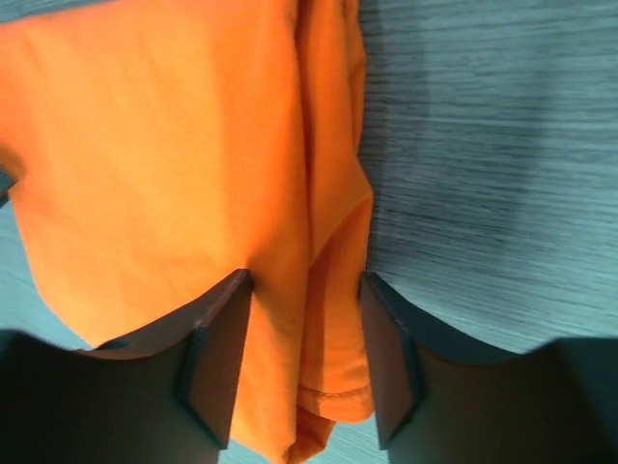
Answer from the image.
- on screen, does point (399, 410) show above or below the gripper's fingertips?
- below
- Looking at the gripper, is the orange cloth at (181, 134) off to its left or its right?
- left
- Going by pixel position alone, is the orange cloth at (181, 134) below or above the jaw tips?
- above
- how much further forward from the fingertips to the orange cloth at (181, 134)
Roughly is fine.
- ~4 cm
